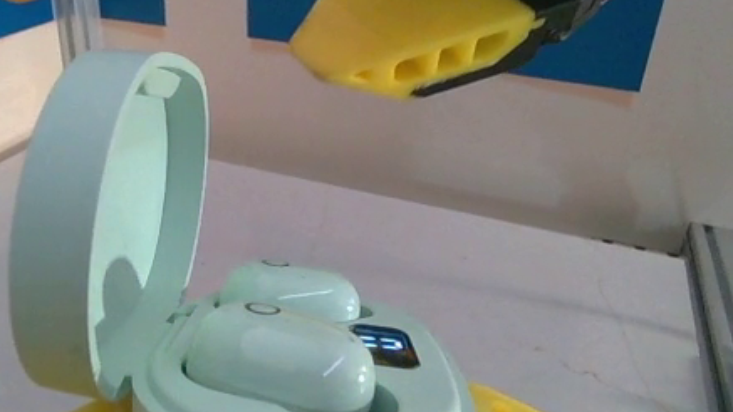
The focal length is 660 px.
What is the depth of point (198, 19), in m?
0.785
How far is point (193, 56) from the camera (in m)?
0.810
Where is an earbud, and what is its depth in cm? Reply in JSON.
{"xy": [262, 352], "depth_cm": 7.0}
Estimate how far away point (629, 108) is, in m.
0.637
